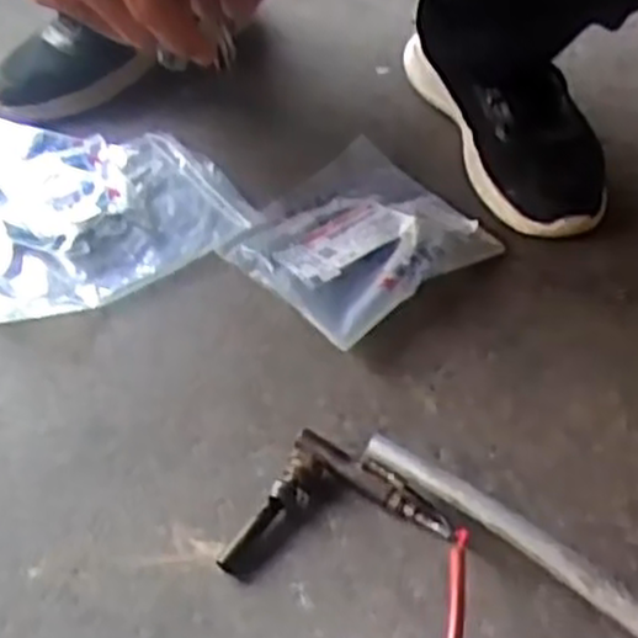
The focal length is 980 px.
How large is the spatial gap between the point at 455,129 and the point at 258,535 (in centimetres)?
41.1

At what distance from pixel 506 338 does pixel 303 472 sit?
181 millimetres

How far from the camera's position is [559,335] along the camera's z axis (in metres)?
0.696

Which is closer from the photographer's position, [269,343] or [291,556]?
[291,556]

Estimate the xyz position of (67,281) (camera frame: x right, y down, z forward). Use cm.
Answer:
(-19.2, -2.9, 73.9)

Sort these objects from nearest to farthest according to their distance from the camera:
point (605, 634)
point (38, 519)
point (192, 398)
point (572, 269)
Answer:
point (605, 634) < point (38, 519) < point (192, 398) < point (572, 269)

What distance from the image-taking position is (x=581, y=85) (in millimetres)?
936

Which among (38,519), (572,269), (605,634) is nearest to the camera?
(605,634)

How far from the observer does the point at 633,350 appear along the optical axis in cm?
69.6

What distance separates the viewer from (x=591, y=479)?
62.6 centimetres

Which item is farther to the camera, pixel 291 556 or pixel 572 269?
pixel 572 269

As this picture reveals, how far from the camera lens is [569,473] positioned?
0.628m

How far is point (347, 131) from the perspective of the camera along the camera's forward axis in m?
0.883

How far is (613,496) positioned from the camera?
0.616m

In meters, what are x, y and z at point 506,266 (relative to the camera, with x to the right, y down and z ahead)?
(0.141, -0.040, 0.747)

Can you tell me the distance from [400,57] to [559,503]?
49.0 cm

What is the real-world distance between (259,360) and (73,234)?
7.81 inches

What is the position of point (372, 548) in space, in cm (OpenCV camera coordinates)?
(3.1, 13.6, 58.6)

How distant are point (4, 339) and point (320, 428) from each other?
0.793 feet

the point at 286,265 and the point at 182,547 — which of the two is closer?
the point at 182,547

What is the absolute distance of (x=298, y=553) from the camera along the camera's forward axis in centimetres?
58.7

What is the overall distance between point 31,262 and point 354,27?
1.481 feet

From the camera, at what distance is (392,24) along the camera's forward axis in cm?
99.2
